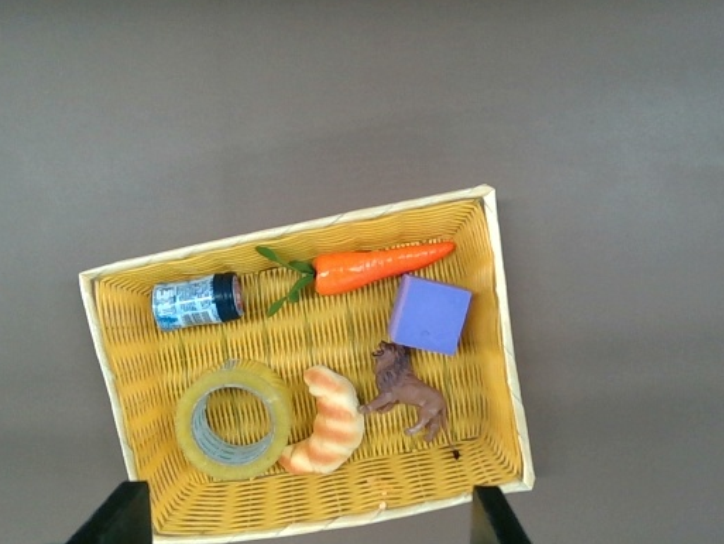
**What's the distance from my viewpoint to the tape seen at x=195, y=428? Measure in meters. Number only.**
0.528

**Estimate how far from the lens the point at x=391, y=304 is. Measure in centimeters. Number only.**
56.2

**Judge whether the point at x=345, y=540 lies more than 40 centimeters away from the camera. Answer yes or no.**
yes

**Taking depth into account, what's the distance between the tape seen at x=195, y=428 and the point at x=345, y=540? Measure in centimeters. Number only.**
20.5

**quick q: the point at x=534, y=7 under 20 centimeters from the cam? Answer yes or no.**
no

